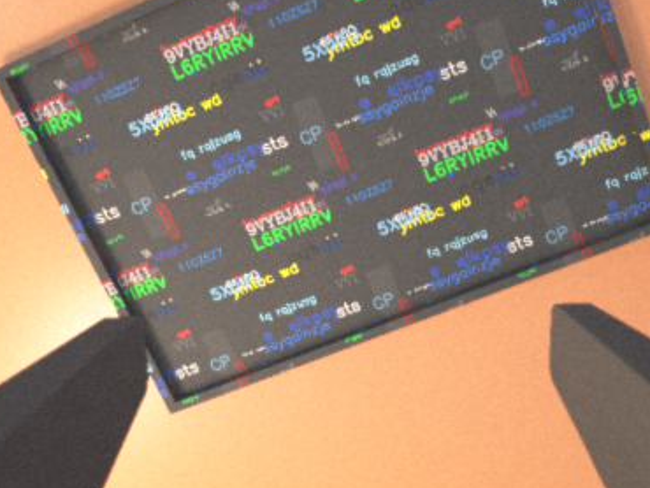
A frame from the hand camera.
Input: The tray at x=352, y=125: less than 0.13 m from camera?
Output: Nope
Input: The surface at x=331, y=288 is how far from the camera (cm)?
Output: About 35.1 cm
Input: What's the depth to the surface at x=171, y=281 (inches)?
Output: About 14.0 in
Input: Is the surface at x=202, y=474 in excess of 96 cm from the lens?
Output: Nope
